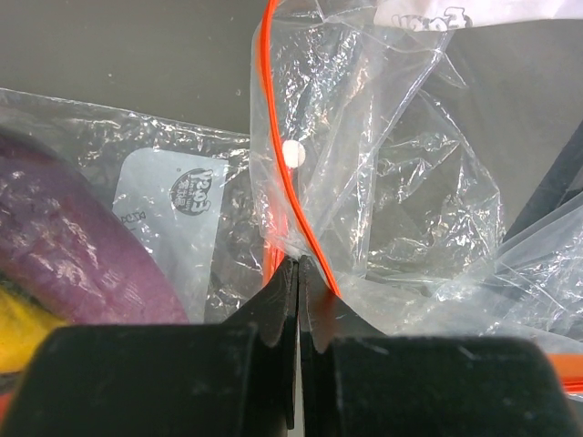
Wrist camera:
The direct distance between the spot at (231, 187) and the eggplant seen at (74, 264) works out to 9 cm.
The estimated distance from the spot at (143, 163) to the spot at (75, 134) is 3 cm.
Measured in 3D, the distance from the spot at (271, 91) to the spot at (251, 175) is 5 cm.
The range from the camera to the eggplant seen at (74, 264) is 14 cm.
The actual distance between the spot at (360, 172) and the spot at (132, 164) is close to 13 cm.
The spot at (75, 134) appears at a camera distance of 17 cm.
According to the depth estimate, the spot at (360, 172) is 23 cm from the camera.
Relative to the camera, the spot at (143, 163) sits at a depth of 18 cm.
